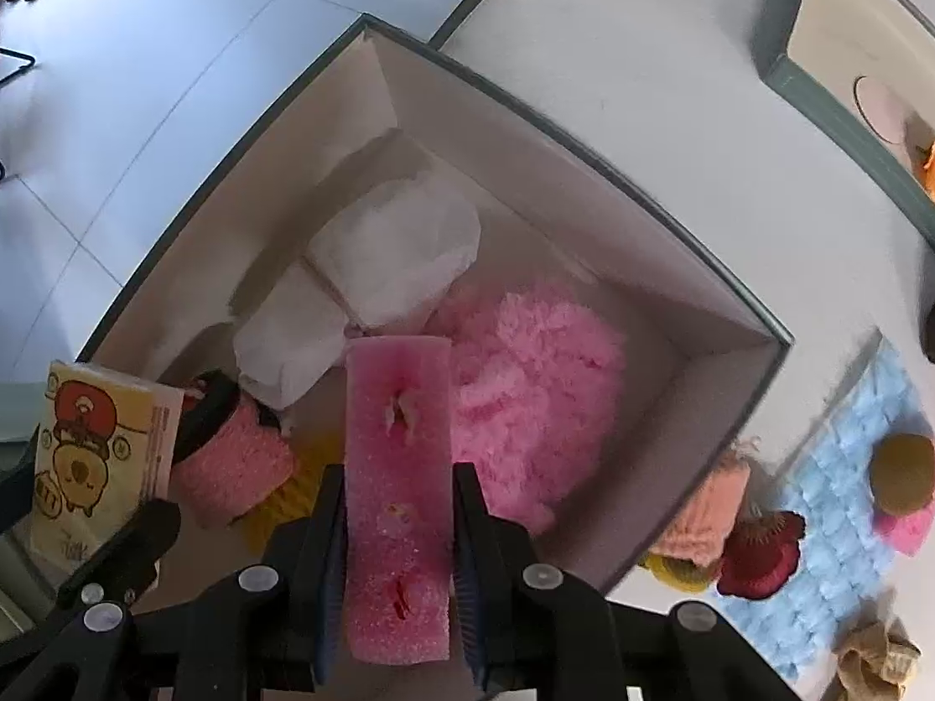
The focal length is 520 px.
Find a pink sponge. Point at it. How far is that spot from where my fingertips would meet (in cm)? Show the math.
Where the fingertips would meet: pixel (400, 493), depth ≈ 12.9 cm
Pink sponge: pixel (397, 423), depth ≈ 10.2 cm
Forward = object depth - fingertip depth = 10.2 - 12.9 = -2.7 cm
Right of the fingertips ≈ -0.1 cm
Down from the fingertips ≈ -2.2 cm
Straight-line distance = √(forward² + right² + down²) = √((-2.7)² + (-0.1)² + (-2.2)²) = 3.5 cm
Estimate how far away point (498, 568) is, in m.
0.077
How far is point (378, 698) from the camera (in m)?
0.233
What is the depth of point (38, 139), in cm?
102.1
